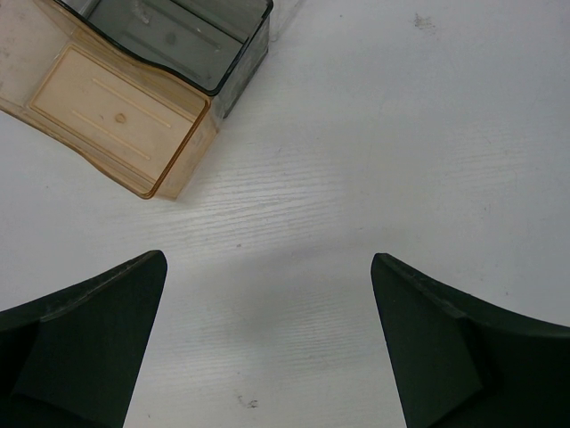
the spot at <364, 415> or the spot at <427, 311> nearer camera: the spot at <427, 311>
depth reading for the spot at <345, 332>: 28.6 centimeters
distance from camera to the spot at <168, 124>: 29.0 centimeters
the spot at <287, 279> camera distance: 28.7 centimeters
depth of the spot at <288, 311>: 28.6 centimeters
